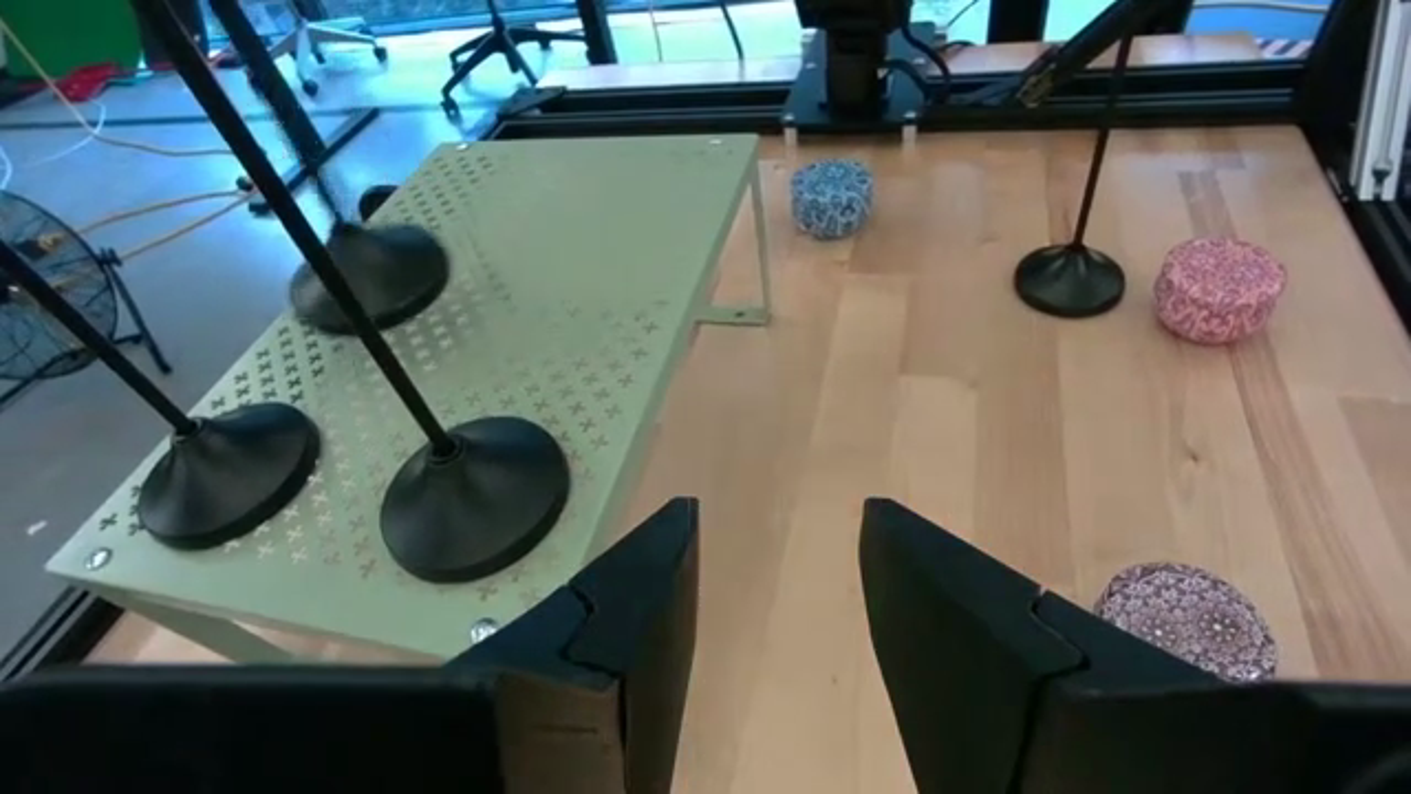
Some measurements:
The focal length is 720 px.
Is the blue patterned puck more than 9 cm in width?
no
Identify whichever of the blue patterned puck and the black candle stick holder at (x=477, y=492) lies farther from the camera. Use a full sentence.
Checking the blue patterned puck against the black candle stick holder at (x=477, y=492), the farther from the camera turns out to be the blue patterned puck.
